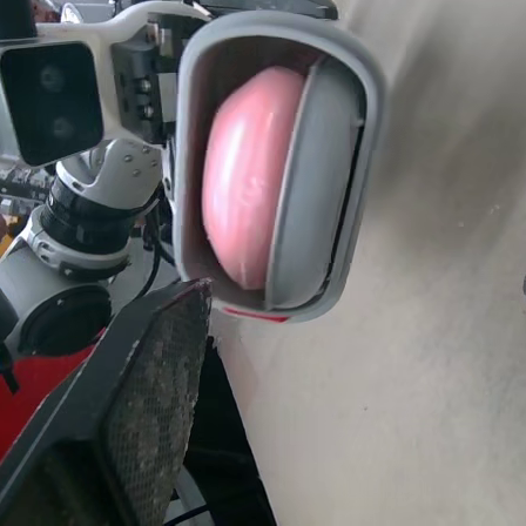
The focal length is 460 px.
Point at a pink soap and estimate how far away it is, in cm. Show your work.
Position in the image: (248, 180)
Opposite edges: (225, 271), (265, 69)
Apparent size = sqrt((265 - 225)^2 + (271 - 69)^2) = 206 px
True size ≈ 4.3 cm
Distance from the camera = focal length * true size / apparent size = 460 * 4.3 / 206 = 9.6 cm
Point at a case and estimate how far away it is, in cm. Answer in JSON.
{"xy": [338, 137], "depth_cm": 8.9}
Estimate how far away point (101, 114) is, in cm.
17.7
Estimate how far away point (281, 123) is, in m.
0.09
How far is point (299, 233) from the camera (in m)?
0.09
